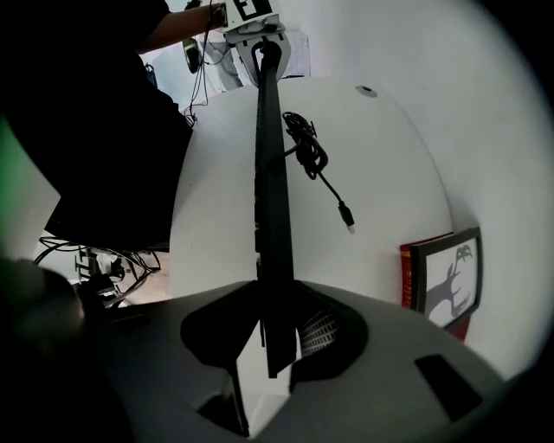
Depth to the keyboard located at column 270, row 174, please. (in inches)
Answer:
4.4 in
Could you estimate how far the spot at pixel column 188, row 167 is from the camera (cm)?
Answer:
26.8 cm
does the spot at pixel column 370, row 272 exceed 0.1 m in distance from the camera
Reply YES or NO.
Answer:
YES
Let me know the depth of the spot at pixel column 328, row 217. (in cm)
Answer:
19.4 cm
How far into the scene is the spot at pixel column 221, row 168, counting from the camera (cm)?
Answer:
24.8 cm
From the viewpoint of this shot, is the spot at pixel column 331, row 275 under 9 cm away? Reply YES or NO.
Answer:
NO
